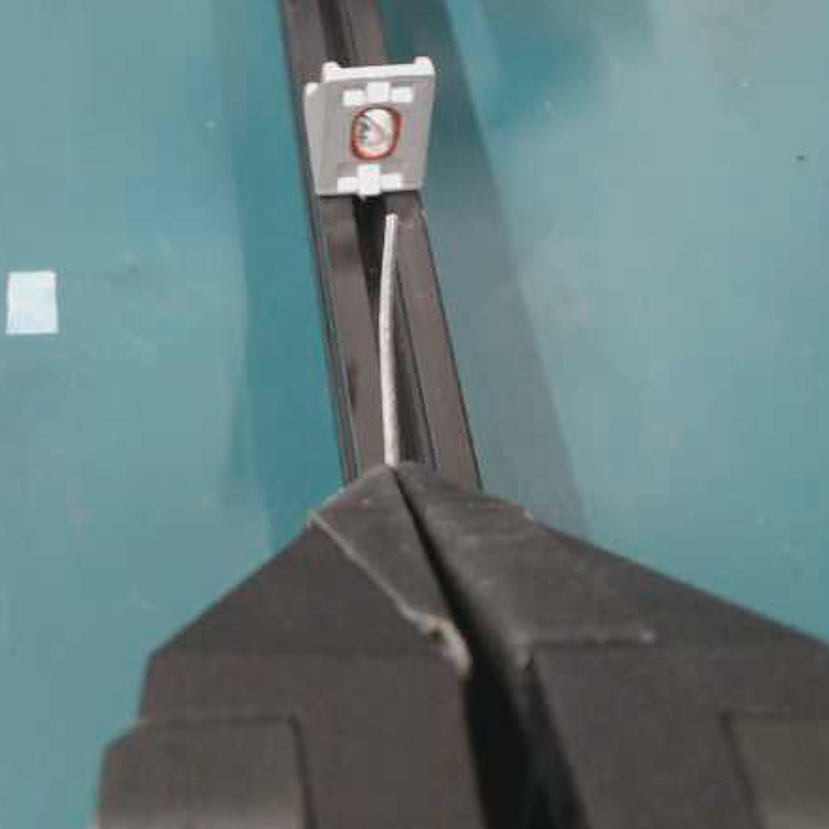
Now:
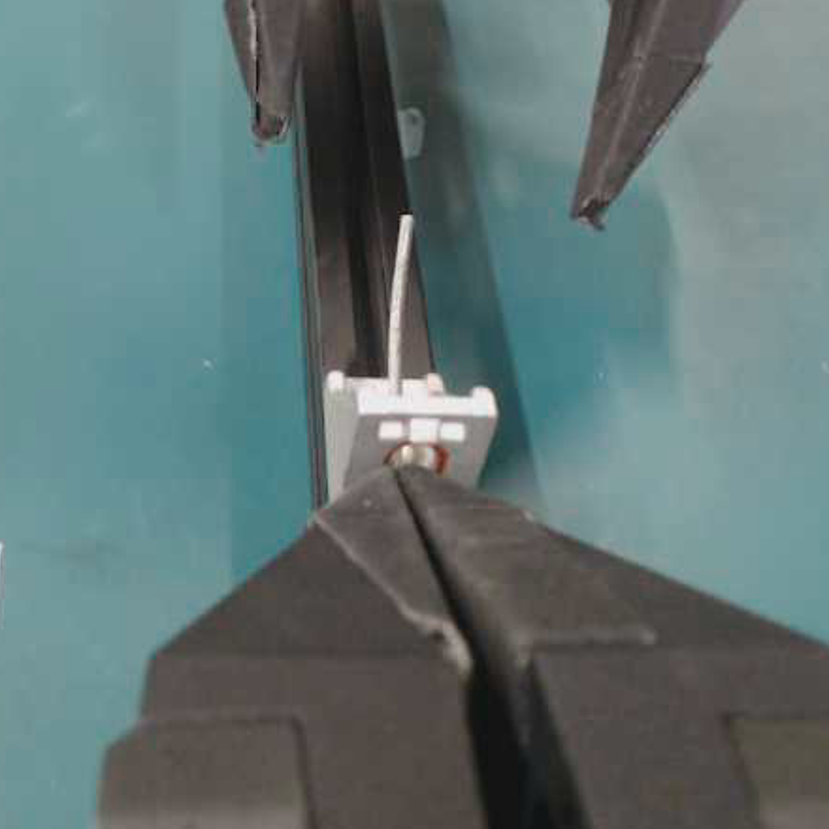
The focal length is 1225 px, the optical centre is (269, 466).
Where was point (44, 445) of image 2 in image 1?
[80, 197]
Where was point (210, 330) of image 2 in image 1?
[209, 98]
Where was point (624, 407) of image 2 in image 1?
[568, 128]
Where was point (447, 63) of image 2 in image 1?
out of view
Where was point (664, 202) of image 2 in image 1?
out of view
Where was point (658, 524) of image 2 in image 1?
[600, 214]
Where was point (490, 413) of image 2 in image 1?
[429, 73]
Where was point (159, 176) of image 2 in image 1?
out of view
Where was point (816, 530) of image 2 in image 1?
[735, 208]
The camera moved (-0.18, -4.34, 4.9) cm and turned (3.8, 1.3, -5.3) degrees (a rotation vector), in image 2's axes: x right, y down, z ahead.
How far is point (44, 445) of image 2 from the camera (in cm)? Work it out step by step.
Match in image 1: (80, 197)
Lens distortion: small
Corrected for the turn = (80, 197) rotated by (-3.8, -1.3, 5.3) degrees = (76, 263)
Disparity in y = 263 − 445 = -182 px
Pixels from centre = 263 − 466 = -203 px
Depth = (focal length × move down − pixels from centre × move ahead) ÷ disparity = (1225 × (-4.34) − (-203) × 4.9) ÷ (-182) = (-5316.5 − (-994.7)) ÷ (-182) = -4321.8 ÷ (-182) = 23.7 cm
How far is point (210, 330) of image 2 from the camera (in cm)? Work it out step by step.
Match in image 1: (209, 98)
Lens distortion: small
Corrected for the turn = (209, 98) rotated by (-3.8, -1.3, 5.3) degrees = (212, 179)
Disparity in y = 179 − 330 = -151 px
Pixels from centre = 179 − 466 = -287 px
Depth = (focal length × move down − pixels from centre × move ahead) ÷ disparity = (1225 × (-4.34) − (-287) × 4.9) ÷ (-151) = (-5316.5 − (-1406.3)) ÷ (-151) = -3910.2 ÷ (-151) = 25.9 cm
